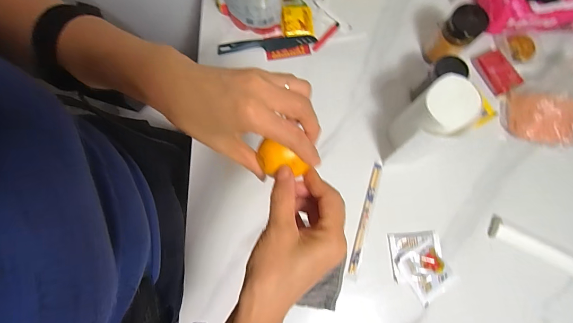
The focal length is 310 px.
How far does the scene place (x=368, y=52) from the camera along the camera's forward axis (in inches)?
24.62

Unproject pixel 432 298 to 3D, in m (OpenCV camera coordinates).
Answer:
(0.246, 0.232, 0.522)

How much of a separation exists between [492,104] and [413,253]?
1.105 ft

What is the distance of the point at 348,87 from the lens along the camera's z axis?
0.61 meters

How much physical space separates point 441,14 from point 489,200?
1.270 ft

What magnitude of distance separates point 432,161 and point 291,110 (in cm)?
42.5

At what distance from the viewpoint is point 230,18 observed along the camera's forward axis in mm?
631

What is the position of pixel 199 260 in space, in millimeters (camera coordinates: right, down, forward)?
(-144, 164, 511)

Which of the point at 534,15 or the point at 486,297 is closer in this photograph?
the point at 486,297

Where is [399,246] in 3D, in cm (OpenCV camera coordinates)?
(19.8, 14.9, 53.9)

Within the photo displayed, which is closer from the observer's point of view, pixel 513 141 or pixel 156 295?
pixel 156 295

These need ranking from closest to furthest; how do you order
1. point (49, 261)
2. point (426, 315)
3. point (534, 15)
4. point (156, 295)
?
point (49, 261)
point (156, 295)
point (426, 315)
point (534, 15)

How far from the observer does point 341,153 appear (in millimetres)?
574

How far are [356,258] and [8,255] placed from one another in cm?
47.6

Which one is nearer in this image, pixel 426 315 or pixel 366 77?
pixel 426 315

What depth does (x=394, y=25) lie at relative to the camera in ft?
2.12

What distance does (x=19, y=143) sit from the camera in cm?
15.9

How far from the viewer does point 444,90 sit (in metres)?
0.44

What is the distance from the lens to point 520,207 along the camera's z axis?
56.4 cm

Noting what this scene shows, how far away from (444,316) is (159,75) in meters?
0.56

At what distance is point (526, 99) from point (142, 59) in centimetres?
66.3

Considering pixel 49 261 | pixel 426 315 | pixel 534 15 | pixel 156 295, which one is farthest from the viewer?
pixel 534 15

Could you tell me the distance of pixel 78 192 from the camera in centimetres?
18.2
